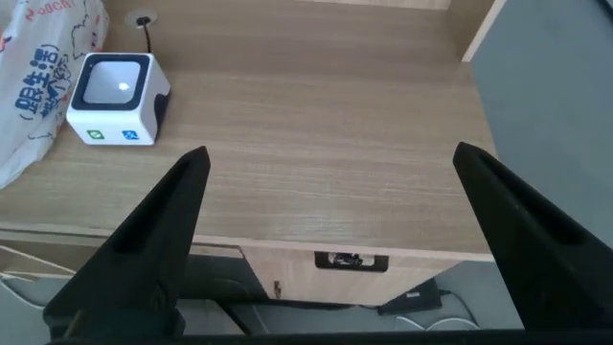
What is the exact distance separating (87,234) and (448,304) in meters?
1.092

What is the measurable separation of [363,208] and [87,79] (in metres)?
0.400

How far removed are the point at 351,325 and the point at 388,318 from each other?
12.7 centimetres

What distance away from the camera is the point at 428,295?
3.456 feet

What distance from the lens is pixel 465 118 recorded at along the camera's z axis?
49.0 cm

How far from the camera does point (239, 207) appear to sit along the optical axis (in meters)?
0.399

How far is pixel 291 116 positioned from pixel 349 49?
0.184 metres

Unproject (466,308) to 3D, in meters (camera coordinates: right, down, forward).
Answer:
(0.552, 0.471, 1.072)

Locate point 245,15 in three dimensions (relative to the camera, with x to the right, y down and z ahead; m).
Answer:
(-0.114, -0.294, 0.594)

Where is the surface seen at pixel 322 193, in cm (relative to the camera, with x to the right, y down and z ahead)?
(2.1, 2.9, 41.4)

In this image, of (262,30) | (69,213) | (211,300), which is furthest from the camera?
(211,300)

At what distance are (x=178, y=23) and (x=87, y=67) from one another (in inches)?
8.44

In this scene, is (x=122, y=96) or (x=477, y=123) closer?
(x=122, y=96)

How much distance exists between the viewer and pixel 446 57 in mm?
556

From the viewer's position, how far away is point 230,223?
388mm

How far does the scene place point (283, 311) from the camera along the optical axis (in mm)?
1011

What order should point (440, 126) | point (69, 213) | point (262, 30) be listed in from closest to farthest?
1. point (69, 213)
2. point (440, 126)
3. point (262, 30)

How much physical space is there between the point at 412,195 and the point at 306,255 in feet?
0.716

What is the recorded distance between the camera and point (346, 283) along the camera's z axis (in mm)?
731

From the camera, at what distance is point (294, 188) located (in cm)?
41.6

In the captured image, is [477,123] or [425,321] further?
[425,321]

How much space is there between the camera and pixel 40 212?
0.385m

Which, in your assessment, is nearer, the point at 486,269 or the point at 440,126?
the point at 440,126
